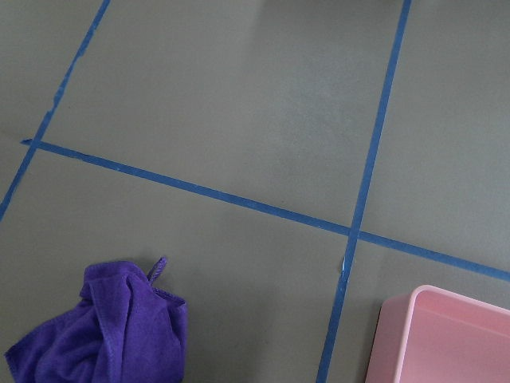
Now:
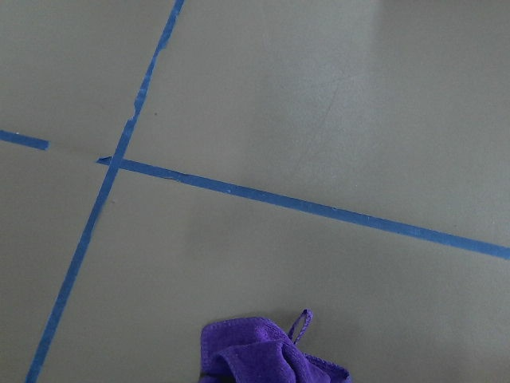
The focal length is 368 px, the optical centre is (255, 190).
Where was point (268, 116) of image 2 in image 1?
[156, 112]
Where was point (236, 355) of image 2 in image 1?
[98, 283]
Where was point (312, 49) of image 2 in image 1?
[197, 62]
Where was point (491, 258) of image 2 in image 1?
[305, 226]
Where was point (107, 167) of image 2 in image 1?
[28, 147]
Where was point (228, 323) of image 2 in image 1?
[104, 265]
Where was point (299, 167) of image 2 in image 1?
[173, 153]
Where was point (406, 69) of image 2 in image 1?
[267, 80]
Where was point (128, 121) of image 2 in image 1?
[47, 112]
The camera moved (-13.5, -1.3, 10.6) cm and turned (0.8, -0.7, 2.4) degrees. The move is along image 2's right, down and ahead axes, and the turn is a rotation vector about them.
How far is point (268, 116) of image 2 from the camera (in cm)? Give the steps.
In image 1: (156, 112)
Lens distortion: small
Without the rotation = (156, 112) rotated by (-0.8, 0.7, -2.4) degrees = (158, 122)
Shift in x = 158 - 268 = -110 px
Pixels from centre = 158 - 255 = -97 px
Depth = (focal length * move right - pixels from centre * move ahead) / shift = (368 * (-13.5) - (-97) * 10.6) / (-110) = (-4968 - (-1028.2)) / (-110) = -3939.8 / (-110) = 35.8 cm
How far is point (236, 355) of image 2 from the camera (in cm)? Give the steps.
In image 1: (98, 283)
Lens distortion: small
Without the rotation = (98, 283) rotated by (-0.8, 0.7, -2.4) degrees = (107, 294)
Shift in x = 107 - 236 = -129 px
Pixels from centre = 107 - 255 = -148 px
Depth = (focal length * move right - pixels from centre * move ahead) / shift = (368 * (-13.5) - (-148) * 10.6) / (-129) = (-4968 - (-1568.8)) / (-129) = -3399.2 / (-129) = 26.4 cm
